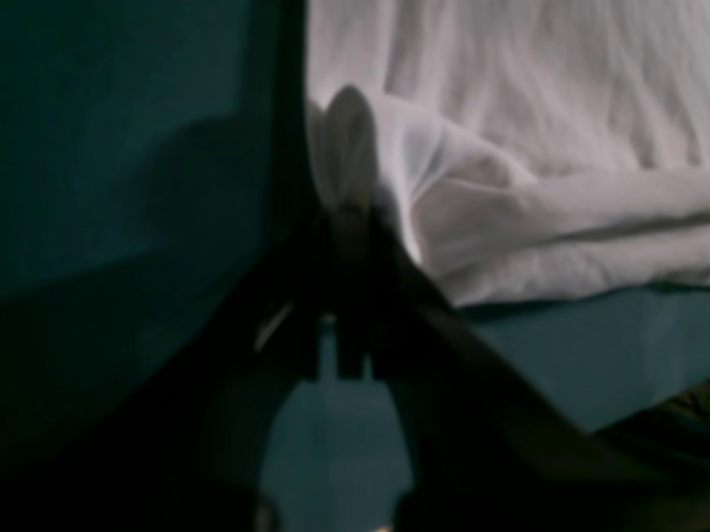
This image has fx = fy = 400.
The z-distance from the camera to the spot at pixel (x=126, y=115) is 94 mm.
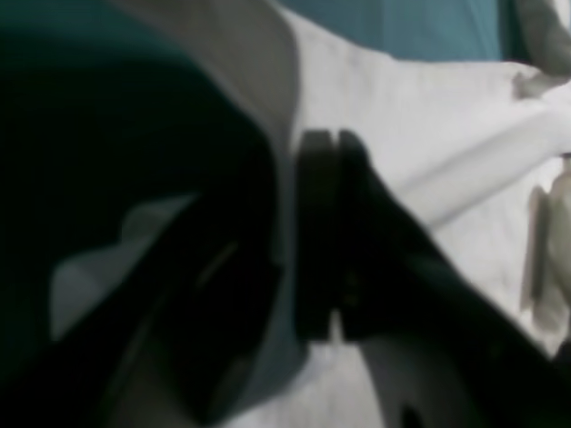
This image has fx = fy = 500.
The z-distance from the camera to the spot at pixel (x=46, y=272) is 135 mm.
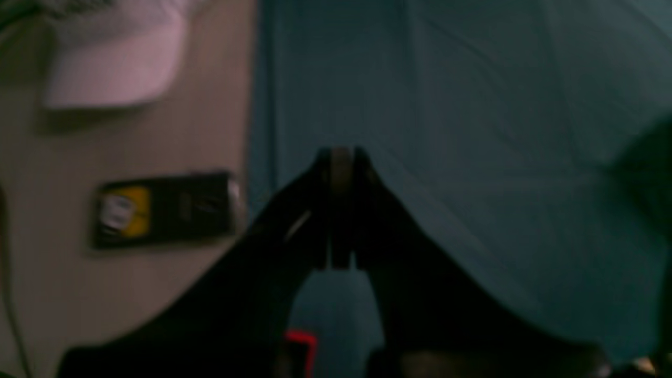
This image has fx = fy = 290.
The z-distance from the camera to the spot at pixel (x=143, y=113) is 314 mm.
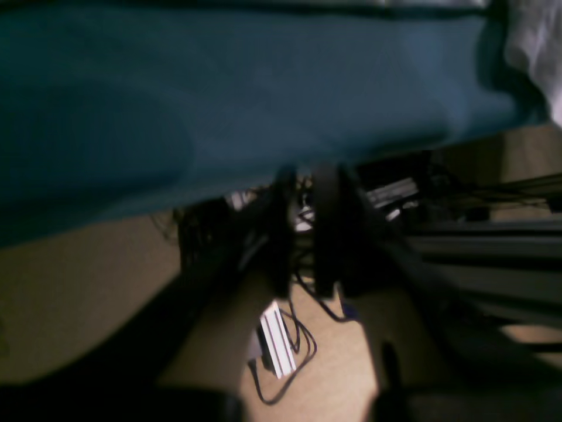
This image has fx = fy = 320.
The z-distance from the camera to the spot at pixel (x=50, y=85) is 152 mm.
